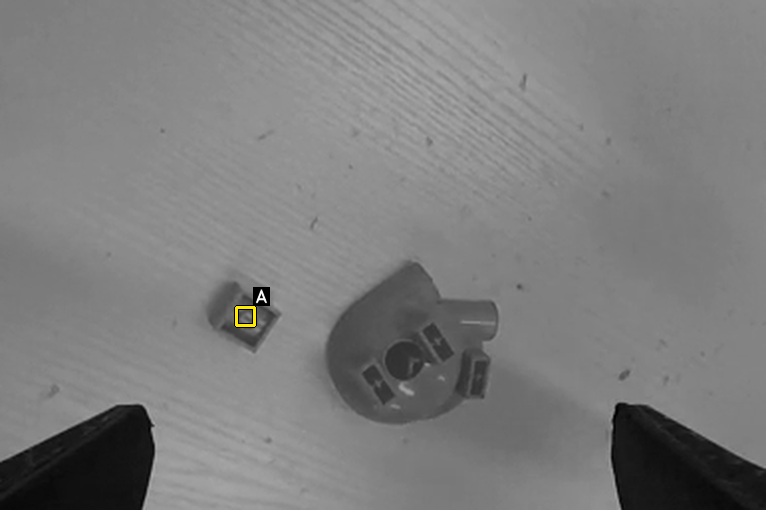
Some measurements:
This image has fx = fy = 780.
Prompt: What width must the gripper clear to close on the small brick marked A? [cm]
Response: It measures about 1.8 centimeters.

